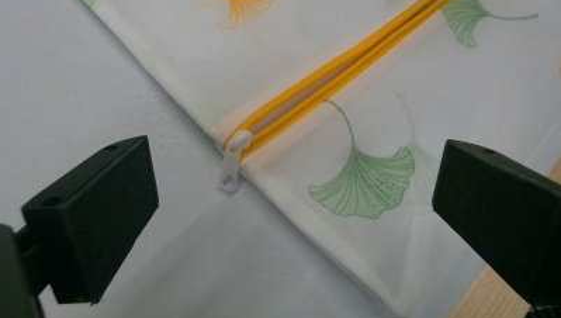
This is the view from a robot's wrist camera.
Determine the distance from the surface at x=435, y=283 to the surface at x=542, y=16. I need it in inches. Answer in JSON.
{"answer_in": 7.3}
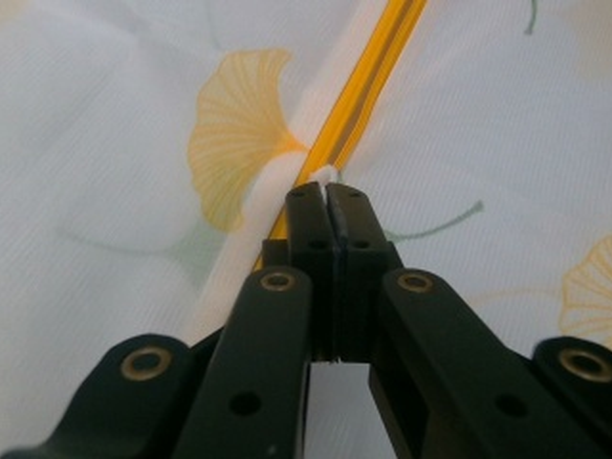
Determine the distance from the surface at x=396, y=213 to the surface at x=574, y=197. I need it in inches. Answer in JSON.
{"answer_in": 2.4}
